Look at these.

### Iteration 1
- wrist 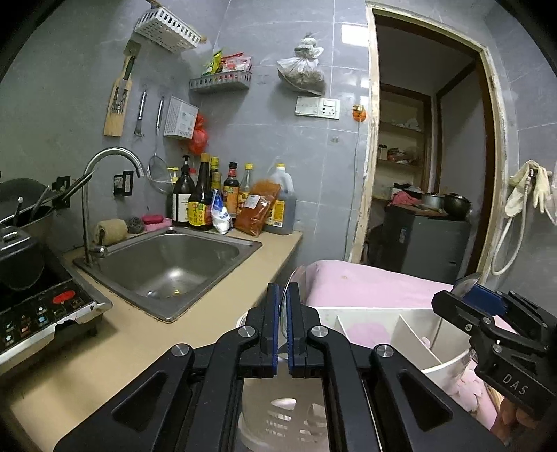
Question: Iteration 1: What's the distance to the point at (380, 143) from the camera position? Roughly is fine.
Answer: Its depth is about 181 centimetres.

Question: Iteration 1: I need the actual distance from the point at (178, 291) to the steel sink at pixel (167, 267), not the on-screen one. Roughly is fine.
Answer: approx 10 centimetres


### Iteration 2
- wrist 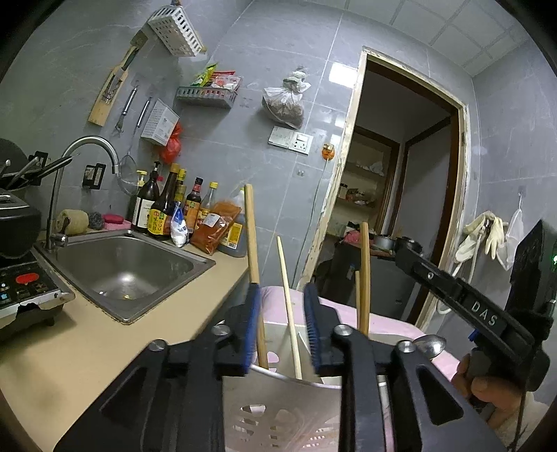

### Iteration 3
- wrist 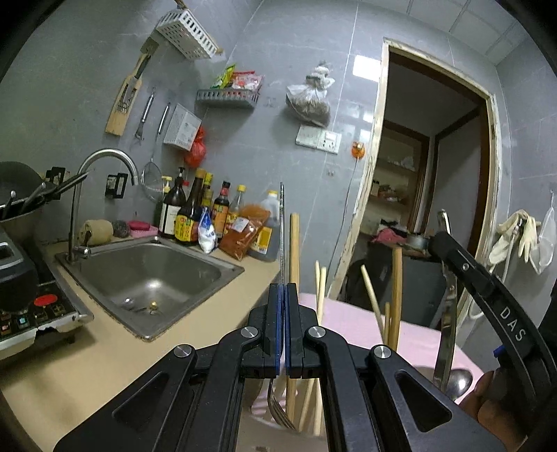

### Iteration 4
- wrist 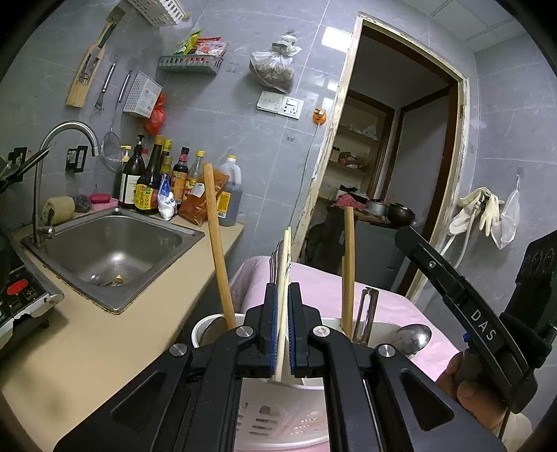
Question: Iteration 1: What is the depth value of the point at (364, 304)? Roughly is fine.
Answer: Estimated at 35 centimetres.

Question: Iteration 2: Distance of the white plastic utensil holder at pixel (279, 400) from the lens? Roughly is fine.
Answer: Roughly 9 centimetres from the viewpoint.

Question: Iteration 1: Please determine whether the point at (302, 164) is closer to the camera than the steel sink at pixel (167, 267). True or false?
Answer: False

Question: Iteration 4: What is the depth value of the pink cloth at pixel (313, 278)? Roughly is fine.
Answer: Roughly 51 centimetres from the viewpoint.

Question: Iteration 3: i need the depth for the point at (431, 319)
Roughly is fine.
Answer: Somewhere near 109 centimetres.

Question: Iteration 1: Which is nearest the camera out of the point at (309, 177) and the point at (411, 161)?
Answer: Looks like the point at (309, 177).

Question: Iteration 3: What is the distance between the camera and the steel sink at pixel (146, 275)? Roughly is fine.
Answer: The depth is 59 centimetres.

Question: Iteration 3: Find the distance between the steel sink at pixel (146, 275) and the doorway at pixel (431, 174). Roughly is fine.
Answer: They're about 228 centimetres apart.

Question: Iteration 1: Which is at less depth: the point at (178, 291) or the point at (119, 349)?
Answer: The point at (119, 349) is nearer the lens.

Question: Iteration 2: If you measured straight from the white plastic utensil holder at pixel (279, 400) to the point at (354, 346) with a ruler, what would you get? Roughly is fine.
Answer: About 7 centimetres apart.

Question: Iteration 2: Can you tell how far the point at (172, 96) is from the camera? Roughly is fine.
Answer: It's about 69 centimetres away.

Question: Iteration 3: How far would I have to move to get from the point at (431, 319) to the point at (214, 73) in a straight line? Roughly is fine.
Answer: Looks like 192 centimetres.

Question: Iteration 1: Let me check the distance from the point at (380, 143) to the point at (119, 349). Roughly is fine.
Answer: Roughly 228 centimetres in a straight line.

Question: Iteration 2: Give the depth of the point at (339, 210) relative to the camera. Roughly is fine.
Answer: 214 centimetres.

